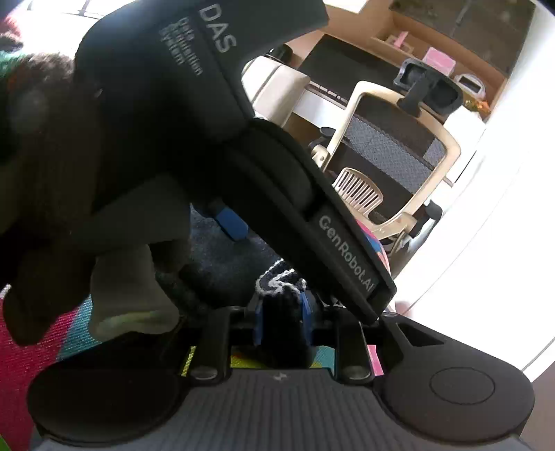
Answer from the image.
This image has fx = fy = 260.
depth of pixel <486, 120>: 100 cm
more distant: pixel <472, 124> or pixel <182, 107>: Pixel <472, 124>
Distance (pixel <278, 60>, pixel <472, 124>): 144 cm
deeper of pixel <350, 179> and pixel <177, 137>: Pixel <350, 179>
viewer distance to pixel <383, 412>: 4 cm
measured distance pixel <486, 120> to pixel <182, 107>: 164 cm
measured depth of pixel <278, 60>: 166 cm
